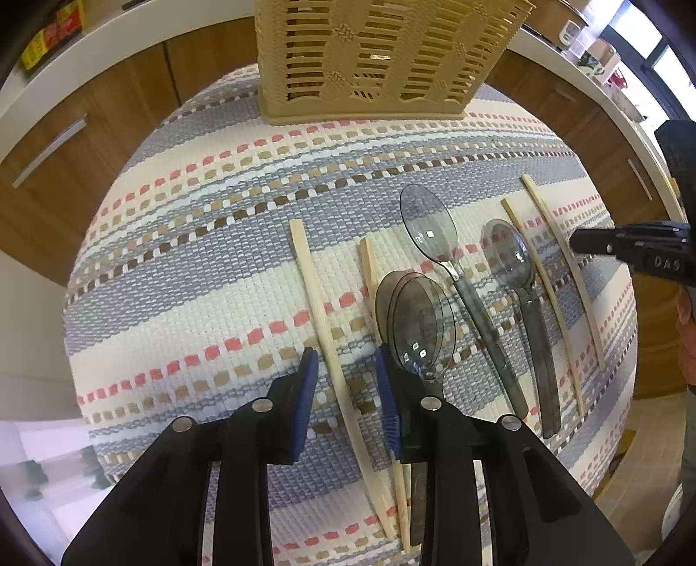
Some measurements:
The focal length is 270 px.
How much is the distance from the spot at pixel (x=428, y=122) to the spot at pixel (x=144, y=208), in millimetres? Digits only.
234
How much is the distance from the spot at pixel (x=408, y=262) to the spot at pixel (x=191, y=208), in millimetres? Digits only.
139
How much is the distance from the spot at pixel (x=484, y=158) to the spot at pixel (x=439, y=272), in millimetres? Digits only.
126
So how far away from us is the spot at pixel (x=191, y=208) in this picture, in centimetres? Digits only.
14.2
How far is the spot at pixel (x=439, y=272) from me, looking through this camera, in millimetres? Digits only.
155
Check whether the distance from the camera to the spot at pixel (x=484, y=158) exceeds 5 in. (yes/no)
yes
